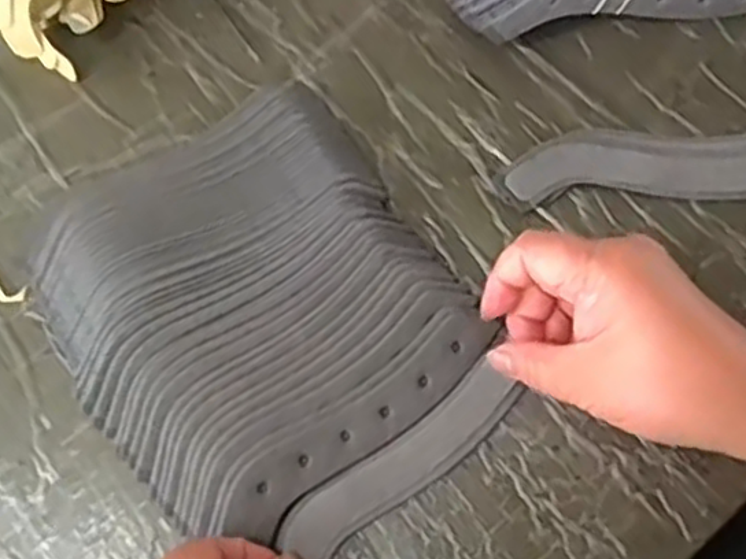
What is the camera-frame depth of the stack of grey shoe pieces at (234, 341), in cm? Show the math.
Edges: (140, 160), (363, 461)
Real size across the line of sight ≈ 17.7 cm
Size in pixels = √((363 - 140)² + (461 - 160)²) = 375 px
Focal length ≈ 850 px
Depth = focal length × real size / size in pixels = 850 × 17.7 / 375 = 40.1 cm
